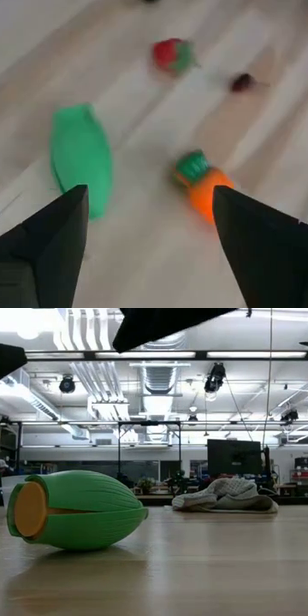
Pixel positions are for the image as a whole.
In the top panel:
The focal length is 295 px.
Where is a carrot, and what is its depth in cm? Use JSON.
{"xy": [202, 181], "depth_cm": 24.0}
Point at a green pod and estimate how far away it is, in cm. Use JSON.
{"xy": [81, 158], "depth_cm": 22.2}
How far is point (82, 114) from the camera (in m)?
0.23
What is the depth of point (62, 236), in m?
0.07
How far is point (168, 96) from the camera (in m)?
0.29
